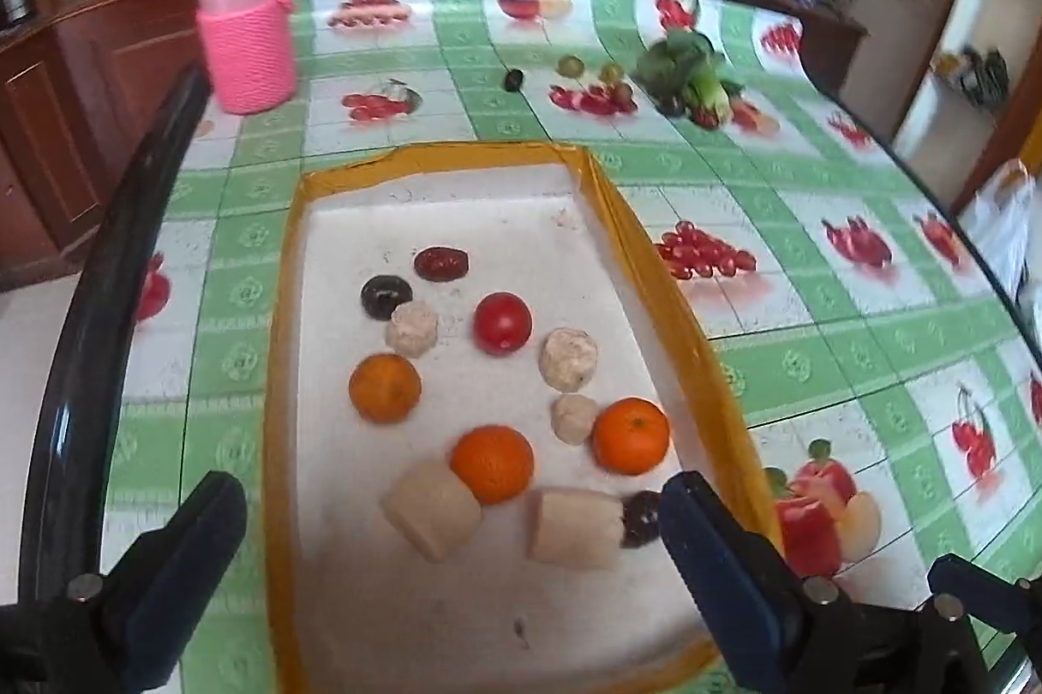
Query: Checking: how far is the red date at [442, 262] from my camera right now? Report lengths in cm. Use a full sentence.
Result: The estimated depth of the red date at [442, 262] from the camera is 29 cm.
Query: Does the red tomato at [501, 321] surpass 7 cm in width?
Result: no
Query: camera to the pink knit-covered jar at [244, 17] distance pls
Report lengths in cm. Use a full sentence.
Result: Seen from the camera, the pink knit-covered jar at [244, 17] lies at a depth of 34 cm.
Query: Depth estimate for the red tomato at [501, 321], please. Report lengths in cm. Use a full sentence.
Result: The red tomato at [501, 321] lies at roughly 25 cm from the camera.
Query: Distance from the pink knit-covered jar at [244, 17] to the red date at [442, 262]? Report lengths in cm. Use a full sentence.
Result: The actual distance between the red date at [442, 262] and the pink knit-covered jar at [244, 17] is close to 27 cm.
